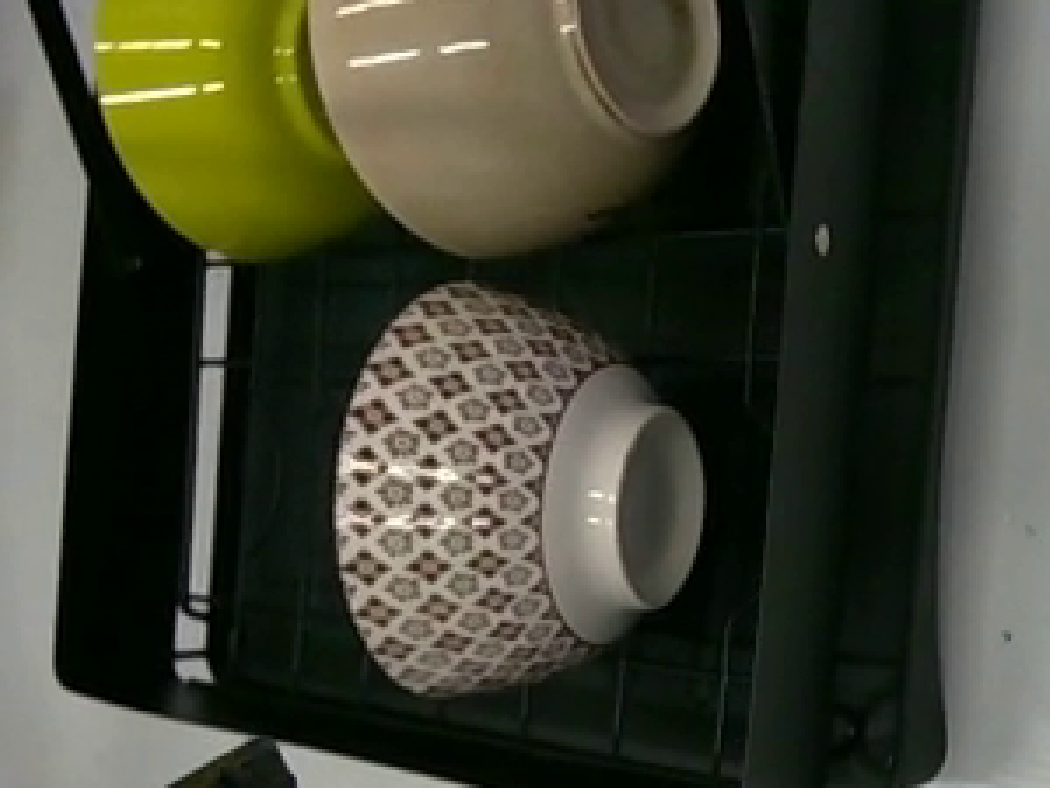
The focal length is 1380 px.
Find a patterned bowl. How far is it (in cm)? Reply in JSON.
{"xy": [519, 481], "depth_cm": 33.1}
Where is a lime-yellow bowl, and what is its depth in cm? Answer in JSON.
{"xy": [222, 138], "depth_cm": 39.2}
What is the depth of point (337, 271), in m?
0.514
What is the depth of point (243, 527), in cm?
53.9
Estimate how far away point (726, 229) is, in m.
0.422
